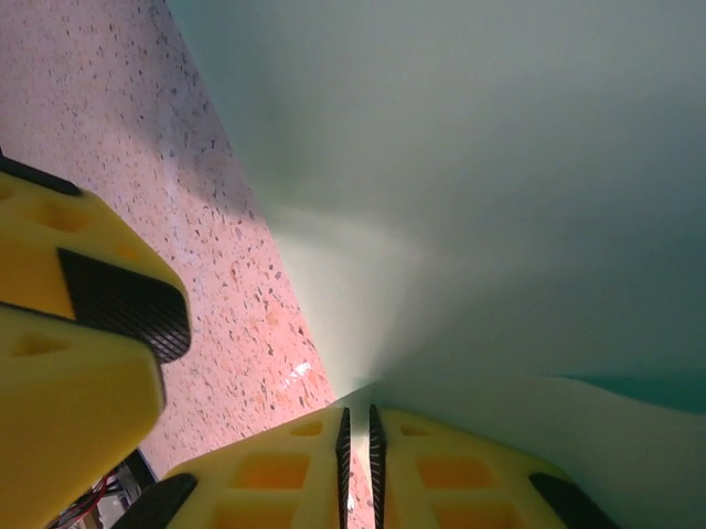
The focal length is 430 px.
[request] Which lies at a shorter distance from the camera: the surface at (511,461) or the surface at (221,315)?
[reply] surface at (511,461)
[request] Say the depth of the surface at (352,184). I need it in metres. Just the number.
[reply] 0.082
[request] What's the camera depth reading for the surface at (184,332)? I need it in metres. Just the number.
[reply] 0.079
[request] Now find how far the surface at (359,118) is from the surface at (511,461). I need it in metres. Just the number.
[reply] 0.062
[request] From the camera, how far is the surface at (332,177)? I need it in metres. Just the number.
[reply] 0.086
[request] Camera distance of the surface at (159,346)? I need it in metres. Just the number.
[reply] 0.080
